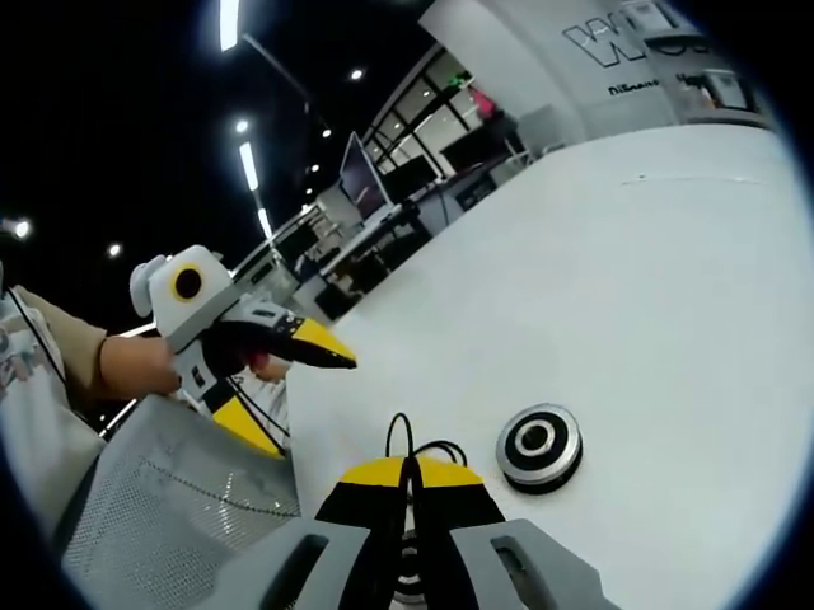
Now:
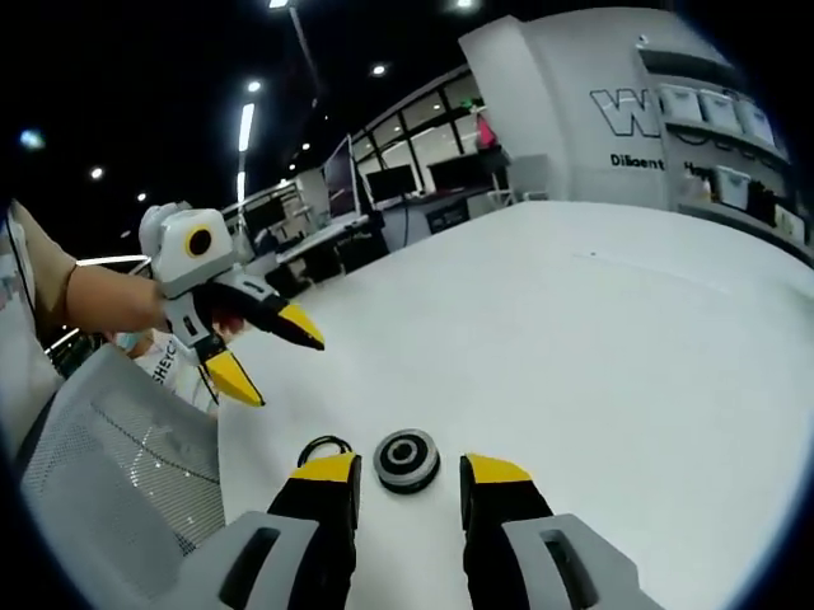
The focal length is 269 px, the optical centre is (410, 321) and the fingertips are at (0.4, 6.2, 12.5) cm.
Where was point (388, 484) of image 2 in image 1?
[519, 484]
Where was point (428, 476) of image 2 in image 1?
[571, 467]
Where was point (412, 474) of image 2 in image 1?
[552, 467]
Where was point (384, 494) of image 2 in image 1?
[514, 497]
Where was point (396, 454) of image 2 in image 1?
[526, 442]
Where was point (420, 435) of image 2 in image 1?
[555, 411]
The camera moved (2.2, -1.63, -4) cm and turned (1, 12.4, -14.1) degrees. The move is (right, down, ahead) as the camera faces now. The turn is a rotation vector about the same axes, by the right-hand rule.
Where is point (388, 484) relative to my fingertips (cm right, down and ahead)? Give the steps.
Match in image 1: (519, 484)
Lens distortion: too large to triangulate
Depth by eye: about 14.5 cm
Right of the camera: about -1.4 cm
Down from the camera: about 10.1 cm
From the fingertips = (right, down, depth) - fingertips = (-1.4, 10.1, 14.5) - (0.4, 6.2, 12.5) = (-1.8, 3.9, 2.0) cm
If I closed now, would that point be between the fingertips? no
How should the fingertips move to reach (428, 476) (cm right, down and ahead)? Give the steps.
Match in image 1: (571, 467)
Lens distortion: too large to triangulate
Depth by eye: about 14.3 cm
Right of the camera: about 1.1 cm
Down from the camera: about 9.4 cm
From the fingertips = (right, down, depth) - fingertips = (1.1, 9.4, 14.3) - (0.4, 6.2, 12.5) = (0.7, 3.2, 1.8) cm
If I closed now, would that point be between the fingertips? no
